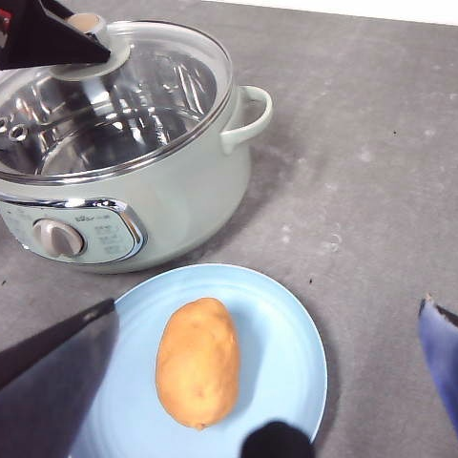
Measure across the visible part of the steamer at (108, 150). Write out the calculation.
Real size ≈ 22.6 cm
Opposite edges: (2, 217), (233, 73)
Apparent size = √((233 - 2)² + (217 - 73)²) = 272 px
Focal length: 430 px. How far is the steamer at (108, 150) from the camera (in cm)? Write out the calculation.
Distance = focal length × real size / apparent size = 430 × 22.6 / 272 = 35.7 cm
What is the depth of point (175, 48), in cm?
43.2
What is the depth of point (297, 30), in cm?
70.8
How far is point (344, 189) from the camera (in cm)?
47.3
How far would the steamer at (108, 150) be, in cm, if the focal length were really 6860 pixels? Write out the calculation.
Distance = focal length × real size / apparent size = 6860 × 22.6 / 272 = 570.0 cm
